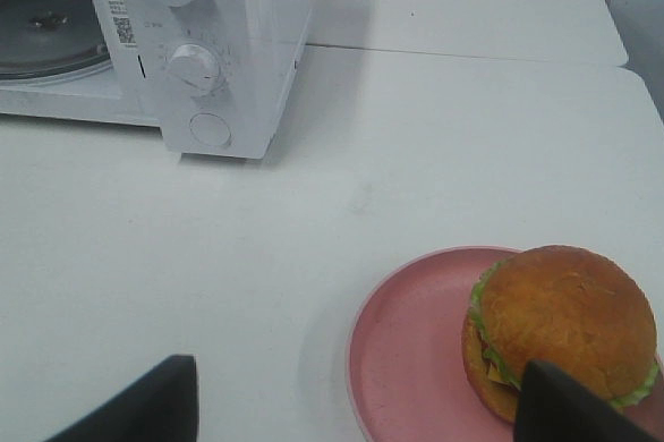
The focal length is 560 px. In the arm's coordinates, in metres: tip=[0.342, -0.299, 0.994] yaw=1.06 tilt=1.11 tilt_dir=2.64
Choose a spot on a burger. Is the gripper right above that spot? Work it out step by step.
Burger: at (561, 333)
Where the gripper would land: below the image
Gap right in the image ≈ 0.109 m
Gap up in the image ≈ 0.116 m
Image right, in the arm's axes = (cos(yaw), sin(yaw)) = (cos(1.06), sin(1.06)) = (0.489, 0.872)
Image up, in the arm's axes = (-sin(yaw), cos(yaw)) = (-0.872, 0.489)
Move = gap right * image right + gap up * image up = 0.109 * (0.489, 0.872) + 0.116 * (-0.872, 0.489) = (-0.048, 0.152) m
Goal = tip + move = (0.342, -0.299) + (-0.048, 0.152) = (0.294, -0.147) m
Distance to move = sqrt((-0.048)^2 + 0.152^2) = 0.159 m
Lined up (within 0.02 m)? 0.159 >= 0.02, so no
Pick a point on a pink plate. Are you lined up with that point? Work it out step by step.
Pink plate: at (407, 387)
Where the gripper would land: below the image
Gap right in the image ≈ 0.034 m
Gap up in the image ≈ 0.137 m
Image right, in the arm's axes = (cos(yaw), sin(yaw)) = (cos(1.06), sin(1.06)) = (0.489, 0.872)
Image up, in the arm's axes = (-sin(yaw), cos(yaw)) = (-0.872, 0.489)
Move = gap right * image right + gap up * image up = 0.034 * (0.489, 0.872) + 0.137 * (-0.872, 0.489) = (-0.103, 0.097) m
Goal = tip + move = (0.342, -0.299) + (-0.103, 0.097) = (0.239, -0.202) m
Distance to move = sqrt((-0.103)^2 + 0.097^2) = 0.141 m
Lined up (within 0.02 m)? 0.141 >= 0.02, so no
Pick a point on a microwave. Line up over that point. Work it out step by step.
Microwave: at (210, 68)
Where the gripper would land: below the image
Gap right in the image ≈ -0.114 m
Gap up in the image ≈ 0.344 m
Image right, in the arm's axes = (cos(yaw), sin(yaw)) = (cos(1.06), sin(1.06)) = (0.489, 0.872)
Image up, in the arm's axes = (-sin(yaw), cos(yaw)) = (-0.872, 0.489)
Move = gap right * image right + gap up * image up = -0.114 * (0.489, 0.872) + 0.344 * (-0.872, 0.489) = (-0.356, 0.069) m
Goal = tip + move = (0.342, -0.299) + (-0.356, 0.069) = (-0.014, -0.230) m
Distance to move = sqrt((-0.356)^2 + 0.069^2) = 0.363 m
Lined up before the move (within 0.02 m)? 0.363 >= 0.02, so no
